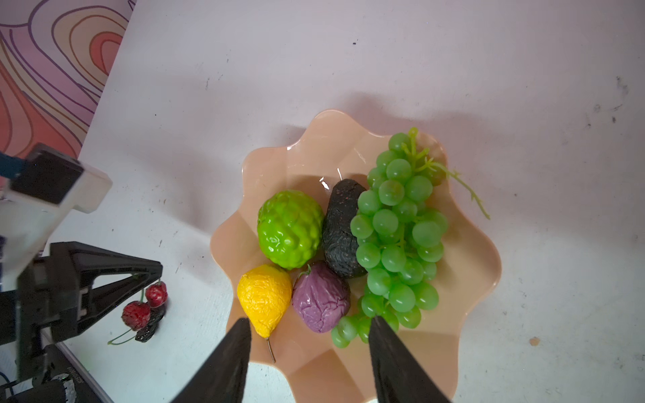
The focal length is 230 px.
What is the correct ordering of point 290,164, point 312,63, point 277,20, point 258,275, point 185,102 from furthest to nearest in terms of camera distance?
1. point 185,102
2. point 277,20
3. point 312,63
4. point 290,164
5. point 258,275

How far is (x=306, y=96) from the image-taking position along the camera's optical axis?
313mm

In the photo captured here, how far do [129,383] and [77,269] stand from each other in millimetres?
277

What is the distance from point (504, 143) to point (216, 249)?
1.022 feet

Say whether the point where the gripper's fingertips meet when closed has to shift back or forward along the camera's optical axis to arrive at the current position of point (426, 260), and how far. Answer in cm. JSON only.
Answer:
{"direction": "forward", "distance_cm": 7.6}

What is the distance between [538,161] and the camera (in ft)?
0.693

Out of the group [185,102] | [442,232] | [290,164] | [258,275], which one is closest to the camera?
[442,232]

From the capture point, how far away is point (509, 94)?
22.8 cm

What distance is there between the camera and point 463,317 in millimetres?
170

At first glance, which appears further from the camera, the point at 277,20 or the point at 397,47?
the point at 277,20

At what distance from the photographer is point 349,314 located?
22.3 centimetres

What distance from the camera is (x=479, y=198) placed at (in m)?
0.223

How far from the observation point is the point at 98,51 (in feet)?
1.724

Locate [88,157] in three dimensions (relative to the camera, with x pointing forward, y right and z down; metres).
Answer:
(0.482, -0.476, -0.088)

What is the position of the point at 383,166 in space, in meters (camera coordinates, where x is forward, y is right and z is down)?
(0.188, 0.061, -0.027)

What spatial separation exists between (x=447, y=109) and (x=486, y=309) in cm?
19.2

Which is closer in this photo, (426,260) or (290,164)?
(426,260)

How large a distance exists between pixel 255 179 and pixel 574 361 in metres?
0.320

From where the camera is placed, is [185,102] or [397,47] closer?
[397,47]

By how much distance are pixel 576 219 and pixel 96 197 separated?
403 mm

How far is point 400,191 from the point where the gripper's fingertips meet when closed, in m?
0.112

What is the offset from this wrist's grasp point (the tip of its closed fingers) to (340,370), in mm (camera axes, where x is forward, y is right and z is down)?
(109, 29, 93)

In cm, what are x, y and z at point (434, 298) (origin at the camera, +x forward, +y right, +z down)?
(16.5, 9.1, 6.7)

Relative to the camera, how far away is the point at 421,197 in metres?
0.167

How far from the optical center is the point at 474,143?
23.2cm

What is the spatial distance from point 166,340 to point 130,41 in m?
0.577

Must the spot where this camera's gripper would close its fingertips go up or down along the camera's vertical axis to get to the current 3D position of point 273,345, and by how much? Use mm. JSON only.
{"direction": "down", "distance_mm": 82}
